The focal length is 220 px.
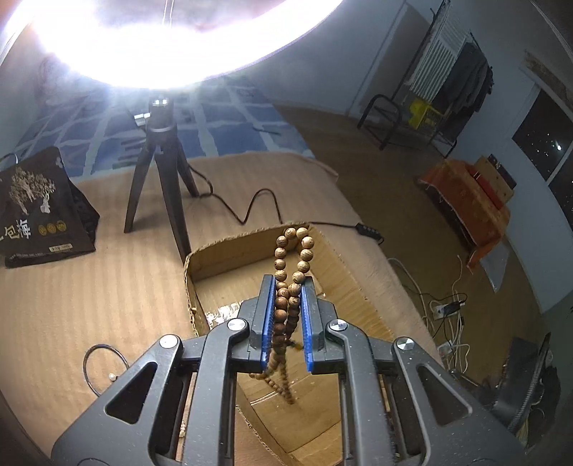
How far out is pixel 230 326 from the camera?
74 mm

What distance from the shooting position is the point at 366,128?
1697 millimetres

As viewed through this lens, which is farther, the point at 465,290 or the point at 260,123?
the point at 465,290

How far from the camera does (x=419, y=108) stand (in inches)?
58.66

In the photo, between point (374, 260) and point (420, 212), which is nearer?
point (374, 260)

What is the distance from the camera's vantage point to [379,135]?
1.701 meters

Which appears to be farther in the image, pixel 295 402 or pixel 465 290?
pixel 465 290

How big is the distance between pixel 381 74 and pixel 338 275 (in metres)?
2.072

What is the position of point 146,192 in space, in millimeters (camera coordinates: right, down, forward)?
(-232, -55, 307)

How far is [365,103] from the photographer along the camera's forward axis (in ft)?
5.807

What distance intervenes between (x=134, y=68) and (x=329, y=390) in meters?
0.369

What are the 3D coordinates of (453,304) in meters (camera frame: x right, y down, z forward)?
(0.685, 0.323, 0.672)

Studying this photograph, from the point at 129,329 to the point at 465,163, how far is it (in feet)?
7.073

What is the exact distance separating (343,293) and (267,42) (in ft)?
0.905

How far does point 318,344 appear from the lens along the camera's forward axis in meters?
0.068

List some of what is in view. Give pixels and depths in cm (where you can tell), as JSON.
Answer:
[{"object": "black printed bag", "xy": [36, 212]}, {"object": "black tripod", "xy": [170, 185], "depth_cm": 20.0}, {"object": "clothes rack", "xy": [441, 82], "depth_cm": 125.7}, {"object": "open cardboard box", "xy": [344, 269], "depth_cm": 25.7}, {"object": "long wooden bead necklace", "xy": [291, 272]}]

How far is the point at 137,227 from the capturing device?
0.270 metres

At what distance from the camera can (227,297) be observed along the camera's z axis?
249 mm
